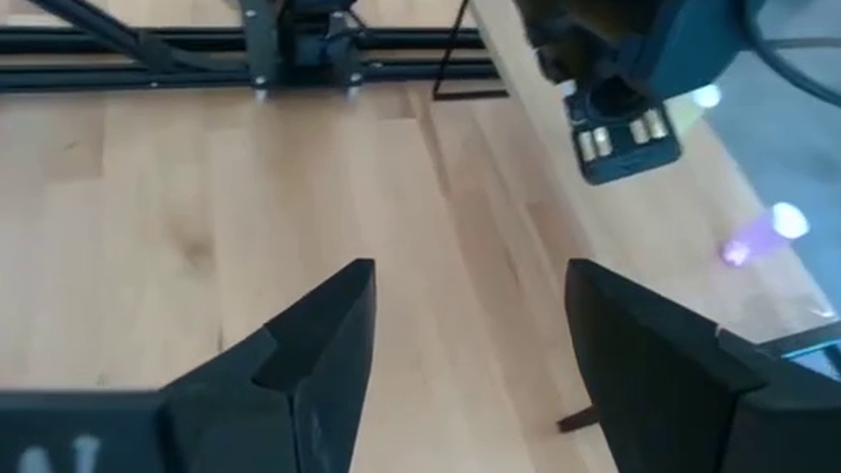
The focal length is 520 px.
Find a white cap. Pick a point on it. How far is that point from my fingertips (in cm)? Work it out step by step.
Where the fingertips would meet: pixel (463, 283), depth ≈ 10.9 cm
White cap: pixel (791, 222), depth ≈ 37.9 cm
Forward = object depth - fingertip depth = 37.9 - 10.9 = 27.0 cm
Right of the fingertips ≈ 26.8 cm
Down from the fingertips ≈ 0.3 cm
Straight-line distance = √(forward² + right² + down²) = √(27.0² + 26.8² + 0.3²) = 38.0 cm
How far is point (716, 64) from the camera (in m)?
0.220
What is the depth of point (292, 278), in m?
0.482
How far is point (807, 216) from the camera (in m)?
2.027
